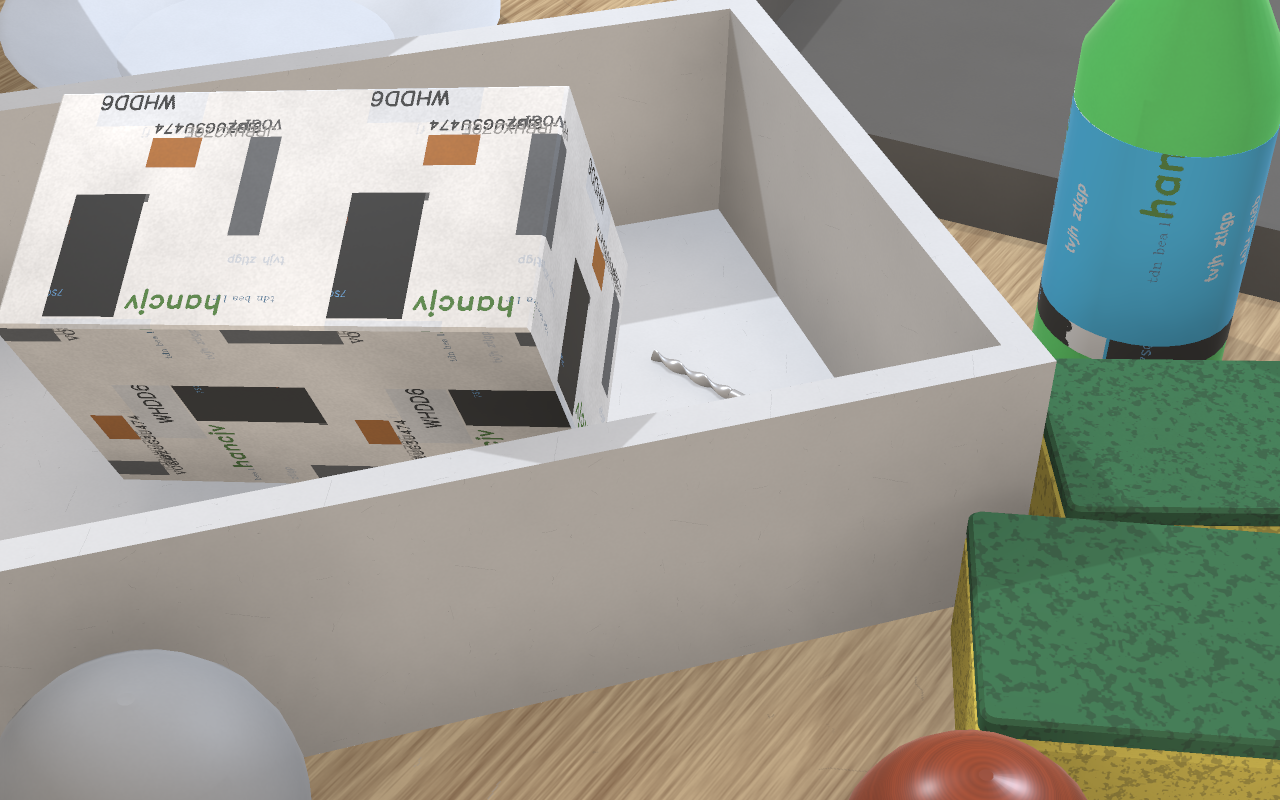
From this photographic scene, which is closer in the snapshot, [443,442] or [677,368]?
[443,442]

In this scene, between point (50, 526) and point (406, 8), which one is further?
point (406, 8)

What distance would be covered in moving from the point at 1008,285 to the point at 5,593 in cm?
33.9

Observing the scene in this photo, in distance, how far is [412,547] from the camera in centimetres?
46.0

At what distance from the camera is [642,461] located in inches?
18.41

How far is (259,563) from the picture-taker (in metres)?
0.448

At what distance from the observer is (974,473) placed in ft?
1.663

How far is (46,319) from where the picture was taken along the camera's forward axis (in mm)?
480

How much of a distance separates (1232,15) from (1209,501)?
0.415 ft

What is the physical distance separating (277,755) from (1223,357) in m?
0.332

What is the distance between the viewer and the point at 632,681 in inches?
20.09

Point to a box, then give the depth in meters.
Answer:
[317, 277], 0.472 meters

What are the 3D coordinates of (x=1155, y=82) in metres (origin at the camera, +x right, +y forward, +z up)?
(0.134, 0.542, 0.083)

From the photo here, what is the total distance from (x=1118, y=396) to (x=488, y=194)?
0.183m

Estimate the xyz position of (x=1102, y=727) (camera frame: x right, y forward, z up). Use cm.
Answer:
(10.0, 44.8, -7.1)

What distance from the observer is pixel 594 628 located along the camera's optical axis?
49.5cm

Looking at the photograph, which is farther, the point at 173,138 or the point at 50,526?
the point at 50,526

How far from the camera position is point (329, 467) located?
52.9 cm
